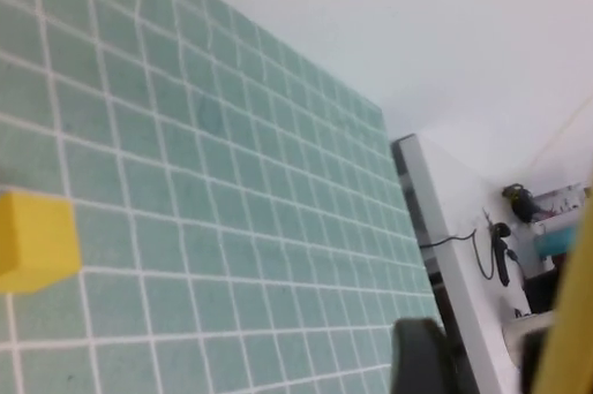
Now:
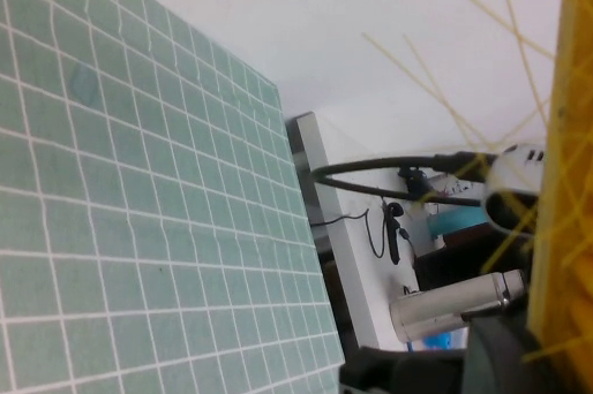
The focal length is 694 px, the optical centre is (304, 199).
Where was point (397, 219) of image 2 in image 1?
[504, 240]
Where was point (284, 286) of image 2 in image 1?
[398, 307]
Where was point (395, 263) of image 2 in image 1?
[504, 285]
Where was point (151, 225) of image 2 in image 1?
[274, 247]
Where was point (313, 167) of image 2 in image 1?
[418, 189]
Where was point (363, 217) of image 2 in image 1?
[471, 238]
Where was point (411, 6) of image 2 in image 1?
[519, 22]
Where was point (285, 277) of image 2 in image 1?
[398, 298]
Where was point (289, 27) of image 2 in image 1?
[395, 50]
